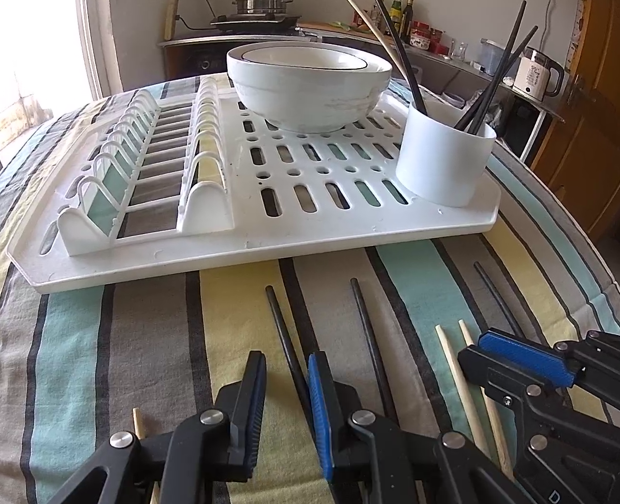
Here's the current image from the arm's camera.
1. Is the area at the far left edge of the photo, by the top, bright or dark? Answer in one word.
Bright
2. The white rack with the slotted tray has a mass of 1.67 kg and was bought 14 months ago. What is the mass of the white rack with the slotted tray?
The white rack has a mass of 1.67 kg.
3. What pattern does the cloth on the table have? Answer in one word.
Striped
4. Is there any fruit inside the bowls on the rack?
No, none is visible.
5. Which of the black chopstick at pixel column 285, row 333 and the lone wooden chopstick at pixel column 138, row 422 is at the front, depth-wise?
The lone wooden chopstick.
